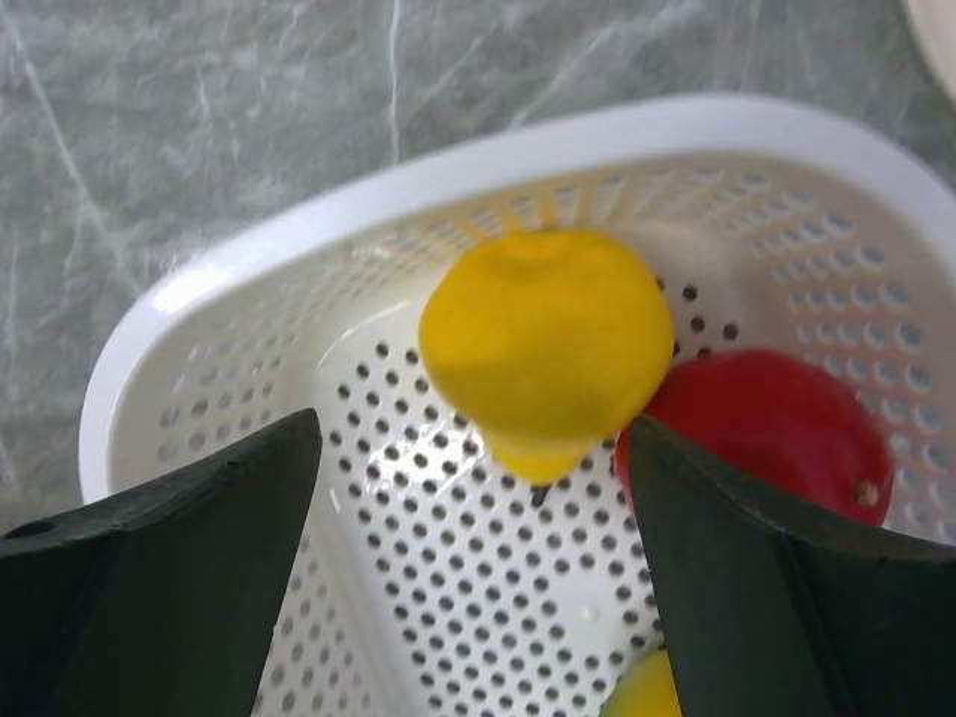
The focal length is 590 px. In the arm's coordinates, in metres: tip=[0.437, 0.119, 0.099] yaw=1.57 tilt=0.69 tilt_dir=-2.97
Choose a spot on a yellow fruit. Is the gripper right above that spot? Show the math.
Yellow fruit: pixel (545, 332)
Going straight down, the gripper lands at: (482, 402)
Error right in the picture ≈ 0.018 m
Error up in the picture ≈ 0.023 m
Picture right, in the arm's axes = (cos(yaw), sin(yaw)) = (cos(1.57), sin(1.57)) = (0.001, 1.000)
Picture up, in the arm's axes = (-sin(yaw), cos(yaw)) = (-1.000, 0.001)
Move = error right * picture right + error up * picture up = 0.018 * (0.001, 1.000) + 0.023 * (-1.000, 0.001) = (-0.023, 0.018) m
Target = tip + move = (0.437, 0.119) + (-0.023, 0.018) = (0.414, 0.137) m
Length of the move = sqrt((-0.023)^2 + 0.018^2) = 0.029 m
Lined up (within 0.02 m)? 0.029 >= 0.02, so no
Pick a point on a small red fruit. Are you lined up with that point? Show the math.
Small red fruit: pixel (771, 414)
Going straight down, the gripper lands at: (482, 402)
Error right in the picture ≈ 0.079 m
Error up in the picture ≈ 0.001 m
Picture right, in the arm's axes = (cos(yaw), sin(yaw)) = (cos(1.57), sin(1.57)) = (0.001, 1.000)
Picture up, in the arm's axes = (-sin(yaw), cos(yaw)) = (-1.000, 0.001)
Move = error right * picture right + error up * picture up = 0.079 * (0.001, 1.000) + 0.001 * (-1.000, 0.001) = (-0.001, 0.079) m
Target = tip + move = (0.437, 0.119) + (-0.001, 0.079) = (0.436, 0.198) m
Length of the move = sqrt((-0.001)^2 + 0.079^2) = 0.079 m
Lined up (within 0.02 m)? 0.079 >= 0.02, so no
